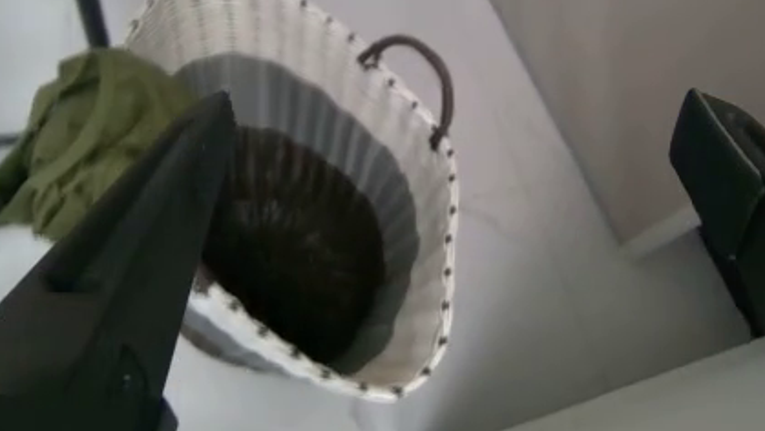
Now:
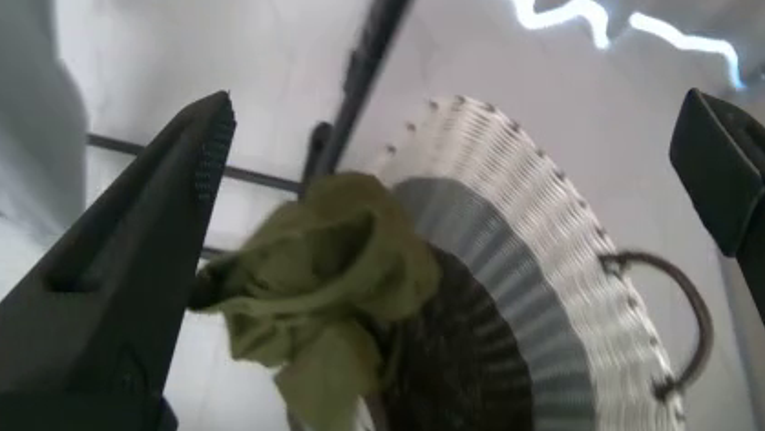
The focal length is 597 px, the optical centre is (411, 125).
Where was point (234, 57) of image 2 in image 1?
[4, 35]
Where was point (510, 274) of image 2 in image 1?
[318, 120]
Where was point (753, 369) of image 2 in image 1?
[575, 144]
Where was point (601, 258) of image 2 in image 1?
[360, 59]
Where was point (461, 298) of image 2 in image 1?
[294, 165]
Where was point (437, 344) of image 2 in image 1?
[291, 215]
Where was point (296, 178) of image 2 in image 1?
hidden
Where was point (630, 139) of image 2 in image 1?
out of view
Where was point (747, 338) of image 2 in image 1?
[564, 121]
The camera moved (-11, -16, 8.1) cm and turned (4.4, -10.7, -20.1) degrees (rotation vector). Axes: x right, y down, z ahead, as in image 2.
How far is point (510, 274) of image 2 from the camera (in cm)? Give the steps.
Match in image 1: (318, 120)
Lens distortion: small
With the camera's turn undone = (318, 120) rotated by (-4.4, 10.7, 20.1) degrees = (427, 153)
Shift in y = 153 − 274 = -121 px
Pixels from centre = 153 − 125 = 28 px
Depth = (focal length × move down − pixels from centre × move ahead) / shift = (597 × (-16) − 28 × 8.1) / (-121) = (-9552 − 226.8) / (-121) = -9778.8 / (-121) = 80.8 cm
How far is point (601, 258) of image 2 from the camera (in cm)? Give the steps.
Match in image 1: (360, 59)
Lens distortion: small
With the camera's turn undone = (360, 59) rotated by (-4.4, 10.7, 20.1) degrees = (487, 110)
Shift in y = 110 − 258 = -148 px
Pixels from centre = 110 − 125 = -15 px
Depth = (focal length × move down − pixels from centre × move ahead) / shift = (597 × (-16) − (-15) × 8.1) / (-148) = (-9552 − (-121.5)) / (-148) = -9430.5 / (-148) = 63.7 cm
